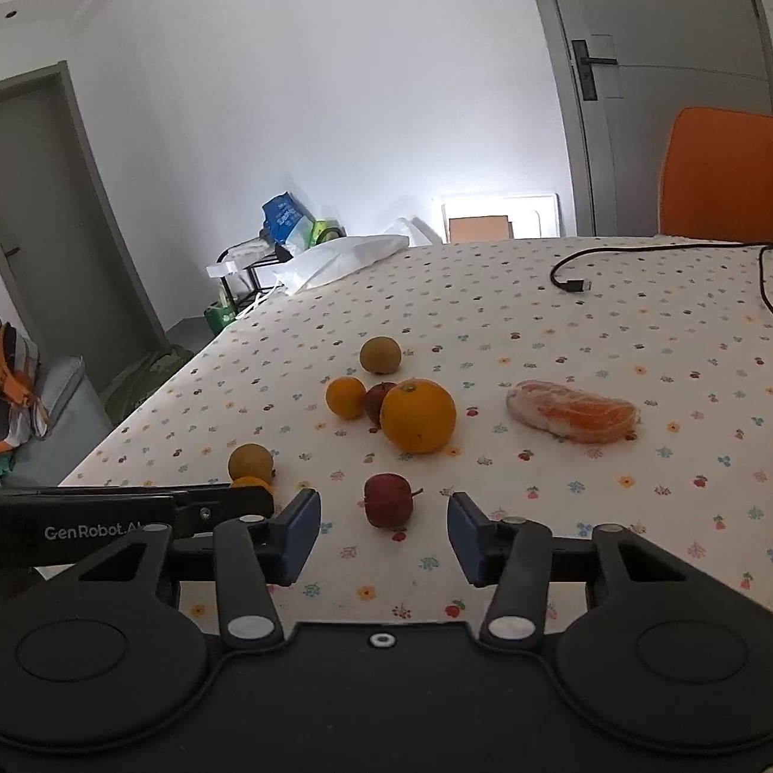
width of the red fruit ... 2.3 cm
